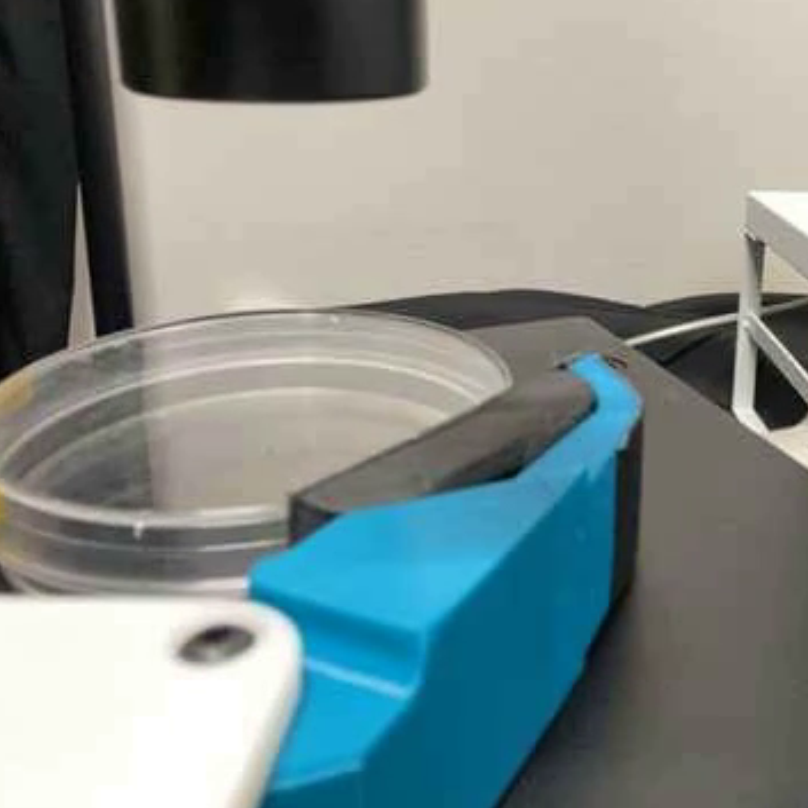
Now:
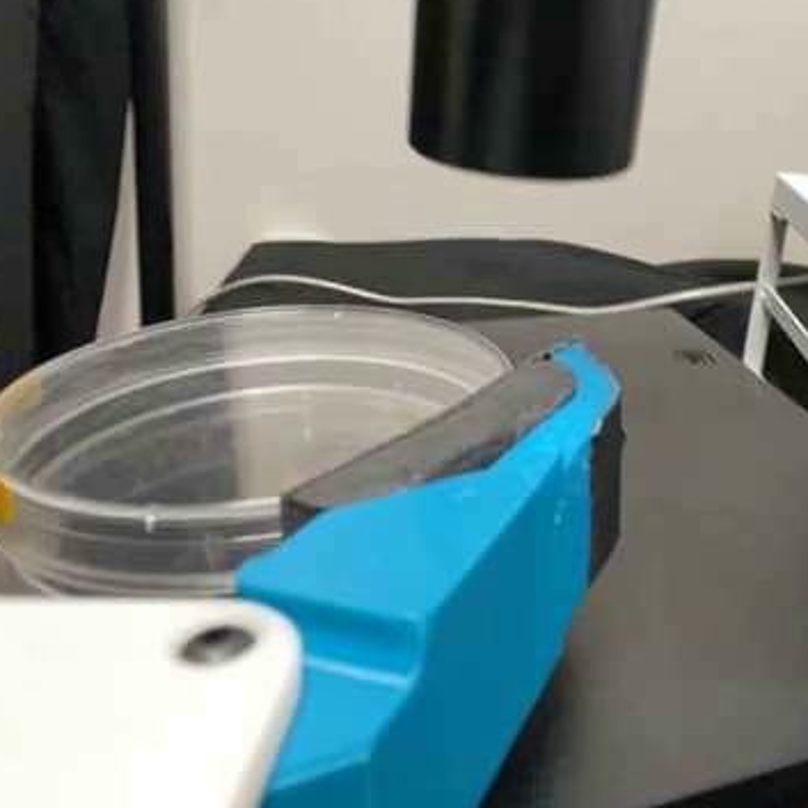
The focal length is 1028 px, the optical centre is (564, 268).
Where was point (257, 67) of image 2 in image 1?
[208, 134]
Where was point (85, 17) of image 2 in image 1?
[26, 96]
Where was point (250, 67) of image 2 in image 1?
[201, 134]
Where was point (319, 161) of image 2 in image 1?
[280, 225]
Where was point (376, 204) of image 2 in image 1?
[343, 266]
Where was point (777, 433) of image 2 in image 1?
[685, 442]
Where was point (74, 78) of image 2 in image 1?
[18, 160]
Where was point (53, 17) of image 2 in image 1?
out of view
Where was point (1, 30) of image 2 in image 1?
out of view
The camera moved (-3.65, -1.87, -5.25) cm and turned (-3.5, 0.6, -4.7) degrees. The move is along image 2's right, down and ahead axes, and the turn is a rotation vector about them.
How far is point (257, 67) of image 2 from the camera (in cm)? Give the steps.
Same point in image 1: (208, 134)
Lens distortion: small
Without the rotation = (208, 134) rotated by (3.5, -0.6, 4.7) degrees = (207, 39)
Parallax in x = 207 - 257 = -50 px
Pixels from centre = 207 - 564 = -357 px
Depth = (focal length * move right - pixels from centre * move ahead) / parallax = (1028 * (-3.65) - (-357) * (-5.25)) / (-50) = (-3752.2 - 1874.25) / (-50) = -5626.45 / (-50) = 112.5 cm
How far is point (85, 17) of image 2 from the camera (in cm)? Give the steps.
Same point in image 1: (26, 96)
Lens distortion: small
Without the rotation = (26, 96) rotated by (3.5, -0.6, 4.7) degrees = (24, -15)
Parallax in x = 24 - 85 = -61 px
Pixels from centre = 24 - 564 = -540 px
Depth = (focal length * move right - pixels from centre * move ahead) / parallax = (1028 * (-3.65) - (-540) * (-5.25)) / (-61) = (-3752.2 - 2835) / (-61) = -6587.2 / (-61) = 108.0 cm
